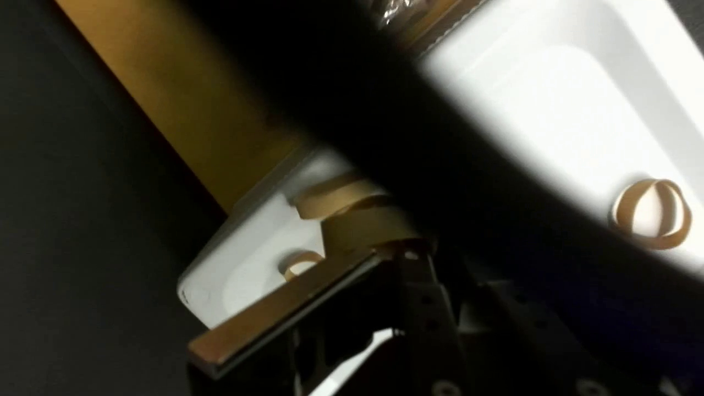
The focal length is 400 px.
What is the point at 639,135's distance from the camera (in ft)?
0.83

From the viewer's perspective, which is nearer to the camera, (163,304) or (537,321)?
(537,321)

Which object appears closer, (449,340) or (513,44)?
(449,340)

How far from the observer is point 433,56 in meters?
0.24

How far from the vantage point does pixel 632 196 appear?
0.26 meters

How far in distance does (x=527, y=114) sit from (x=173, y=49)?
34.4cm

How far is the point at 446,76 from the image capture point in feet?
0.80

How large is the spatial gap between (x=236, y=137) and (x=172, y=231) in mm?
122

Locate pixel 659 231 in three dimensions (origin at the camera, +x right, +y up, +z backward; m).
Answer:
(0.205, -0.022, -0.269)

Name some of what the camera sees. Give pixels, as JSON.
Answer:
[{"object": "thin tan-beige rubber bands", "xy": [365, 224]}]

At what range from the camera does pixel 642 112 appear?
248 millimetres

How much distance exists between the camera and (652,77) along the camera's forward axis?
240 mm

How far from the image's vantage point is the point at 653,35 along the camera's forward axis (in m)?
0.23

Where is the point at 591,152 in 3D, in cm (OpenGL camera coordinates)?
(15.3, 3.0, -25.8)

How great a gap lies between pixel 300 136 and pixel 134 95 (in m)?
0.18

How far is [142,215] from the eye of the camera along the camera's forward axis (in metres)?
0.41

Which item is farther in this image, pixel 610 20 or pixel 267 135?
pixel 267 135

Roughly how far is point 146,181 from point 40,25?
7.51 inches
